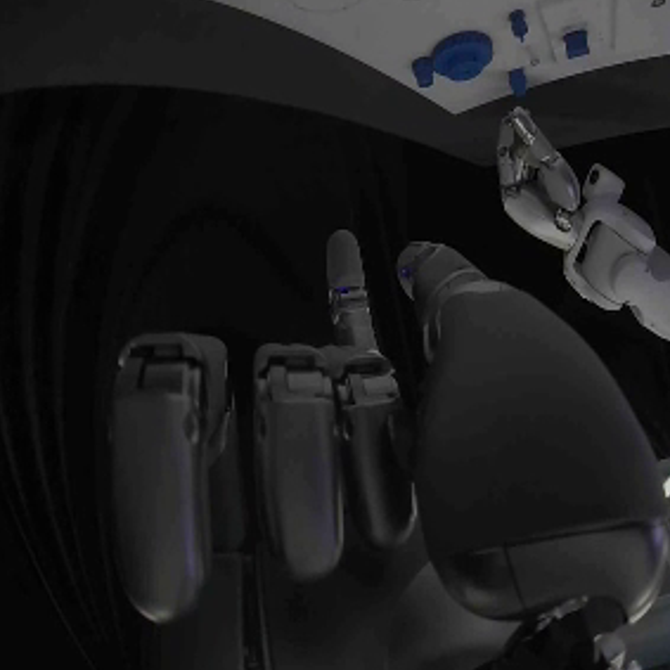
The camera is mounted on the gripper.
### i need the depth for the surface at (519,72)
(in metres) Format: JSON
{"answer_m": 0.265}

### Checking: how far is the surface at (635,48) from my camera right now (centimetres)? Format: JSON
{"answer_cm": 17.6}

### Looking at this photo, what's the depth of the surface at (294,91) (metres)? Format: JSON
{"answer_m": 0.303}

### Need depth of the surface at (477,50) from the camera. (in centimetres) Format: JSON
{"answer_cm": 22.0}

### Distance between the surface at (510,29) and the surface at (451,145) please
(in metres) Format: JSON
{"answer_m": 0.367}

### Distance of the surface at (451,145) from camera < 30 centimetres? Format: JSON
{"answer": false}

